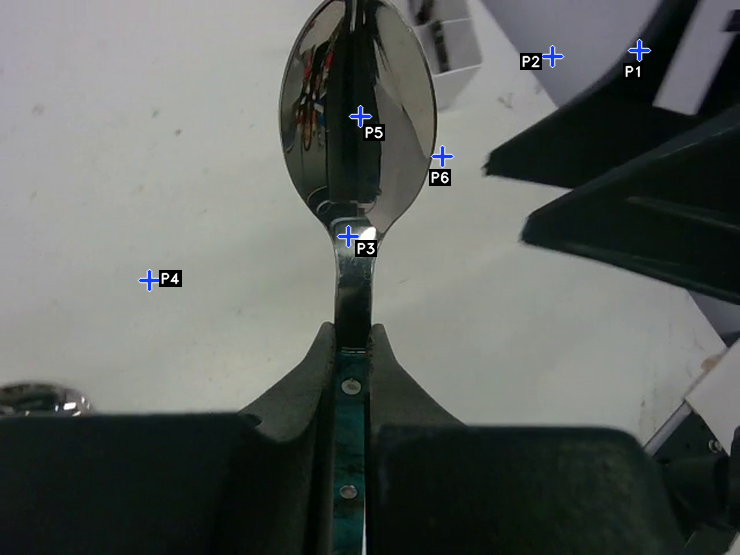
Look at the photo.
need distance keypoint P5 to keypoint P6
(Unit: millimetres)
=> 434
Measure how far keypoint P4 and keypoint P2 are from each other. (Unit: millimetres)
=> 672
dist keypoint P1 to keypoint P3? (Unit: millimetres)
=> 191
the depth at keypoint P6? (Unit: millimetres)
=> 537
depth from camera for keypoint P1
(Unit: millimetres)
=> 218
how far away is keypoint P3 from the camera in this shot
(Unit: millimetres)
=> 132
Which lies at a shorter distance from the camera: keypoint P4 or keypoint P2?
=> keypoint P4
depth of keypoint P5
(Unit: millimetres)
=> 123
